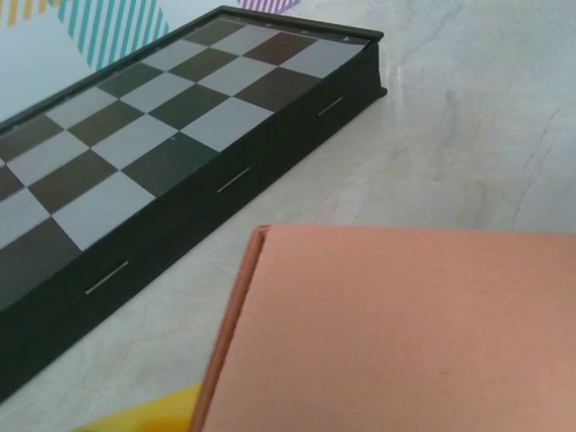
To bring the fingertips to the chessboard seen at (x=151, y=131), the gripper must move 4 inches left, 1 inch up and 7 inches forward.
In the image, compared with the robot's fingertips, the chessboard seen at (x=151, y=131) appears higher.
